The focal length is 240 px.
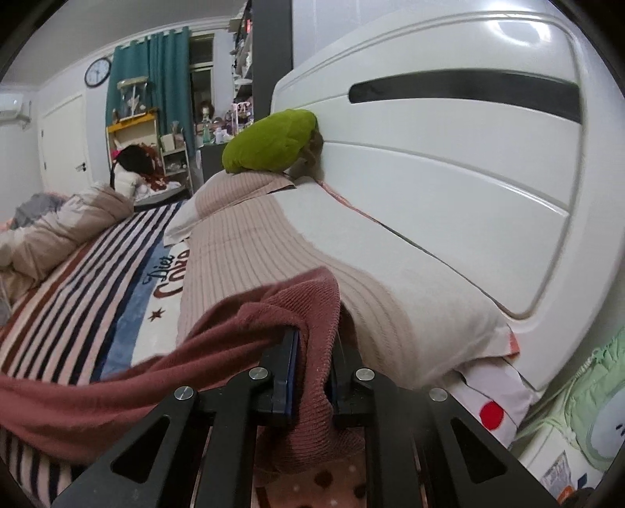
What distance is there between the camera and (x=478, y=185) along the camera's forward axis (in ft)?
0.857

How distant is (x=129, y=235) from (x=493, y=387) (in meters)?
1.202

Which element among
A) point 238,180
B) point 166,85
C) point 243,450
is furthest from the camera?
point 166,85

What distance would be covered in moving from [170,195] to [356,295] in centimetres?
182.0

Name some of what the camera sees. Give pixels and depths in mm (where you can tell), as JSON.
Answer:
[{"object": "wall clock", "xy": [98, 71]}, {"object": "red pants", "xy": [117, 395]}, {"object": "green cushion", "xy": [270, 143], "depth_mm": 614}, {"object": "teal curtain", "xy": [164, 78]}, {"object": "striped blanket", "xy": [78, 281]}, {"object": "beige pillow", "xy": [250, 250], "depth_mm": 448}]

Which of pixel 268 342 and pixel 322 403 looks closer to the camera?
pixel 322 403

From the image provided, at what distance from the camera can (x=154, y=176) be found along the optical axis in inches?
65.92

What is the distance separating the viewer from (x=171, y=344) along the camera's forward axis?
0.346 meters

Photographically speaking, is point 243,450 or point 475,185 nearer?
point 243,450

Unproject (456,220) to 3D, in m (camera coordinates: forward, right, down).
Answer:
(0.309, 0.227, -0.069)

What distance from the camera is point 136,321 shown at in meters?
0.394

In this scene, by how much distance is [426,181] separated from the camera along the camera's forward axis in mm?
352

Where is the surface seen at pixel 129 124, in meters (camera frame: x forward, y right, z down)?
(1.745, -1.947, -1.558)

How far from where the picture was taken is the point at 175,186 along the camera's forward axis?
5.732ft

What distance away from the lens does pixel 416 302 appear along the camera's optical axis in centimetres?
22.8

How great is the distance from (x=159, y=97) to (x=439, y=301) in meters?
3.099

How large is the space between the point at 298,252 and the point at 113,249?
790 mm

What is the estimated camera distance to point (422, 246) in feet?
1.260
